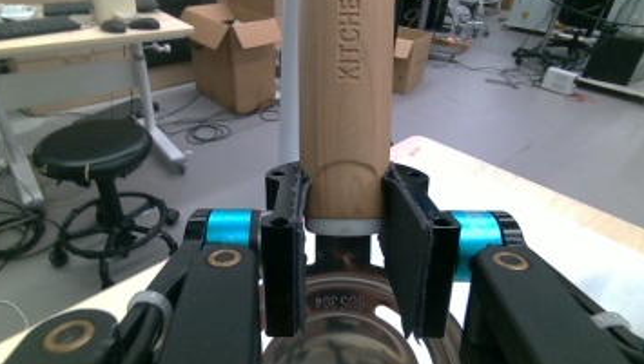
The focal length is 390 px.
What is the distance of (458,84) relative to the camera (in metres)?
3.107

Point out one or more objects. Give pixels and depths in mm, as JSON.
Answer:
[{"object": "handle", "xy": [347, 96], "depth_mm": 99}]

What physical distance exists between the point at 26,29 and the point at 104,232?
0.710 m

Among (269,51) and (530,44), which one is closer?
(269,51)

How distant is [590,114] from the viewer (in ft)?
9.082

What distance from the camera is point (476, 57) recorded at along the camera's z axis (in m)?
3.811

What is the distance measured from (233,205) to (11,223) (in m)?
0.794

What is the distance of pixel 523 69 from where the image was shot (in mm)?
3559

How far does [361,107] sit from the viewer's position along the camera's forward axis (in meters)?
0.100

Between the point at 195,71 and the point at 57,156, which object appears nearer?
the point at 57,156

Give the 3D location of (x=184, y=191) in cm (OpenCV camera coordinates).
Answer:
(-58.9, 3.8, 164.8)

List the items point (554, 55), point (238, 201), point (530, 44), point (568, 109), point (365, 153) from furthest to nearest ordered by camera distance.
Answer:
point (530, 44)
point (554, 55)
point (568, 109)
point (238, 201)
point (365, 153)

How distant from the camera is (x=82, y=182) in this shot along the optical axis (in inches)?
41.42

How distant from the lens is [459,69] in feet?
11.297

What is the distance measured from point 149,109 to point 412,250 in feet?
6.652

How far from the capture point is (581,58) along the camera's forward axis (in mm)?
3569

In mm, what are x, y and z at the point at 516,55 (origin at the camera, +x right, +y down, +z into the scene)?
(1838, -1208, 3783)

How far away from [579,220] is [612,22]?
3.264 m
